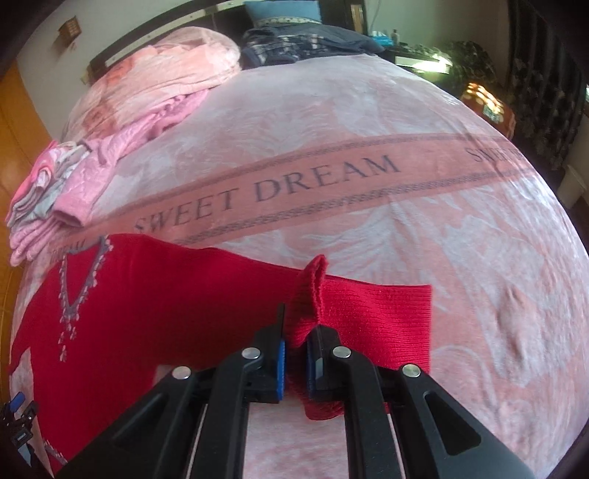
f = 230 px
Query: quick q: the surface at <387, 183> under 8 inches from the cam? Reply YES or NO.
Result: NO
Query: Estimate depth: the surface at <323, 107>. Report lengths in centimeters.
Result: 41.4 centimeters
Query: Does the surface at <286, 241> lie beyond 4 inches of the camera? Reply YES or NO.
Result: YES
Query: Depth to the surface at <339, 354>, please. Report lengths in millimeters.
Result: 75 millimeters
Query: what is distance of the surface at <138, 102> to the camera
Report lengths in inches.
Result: 19.0 inches
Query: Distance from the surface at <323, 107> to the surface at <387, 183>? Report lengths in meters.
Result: 0.267 meters
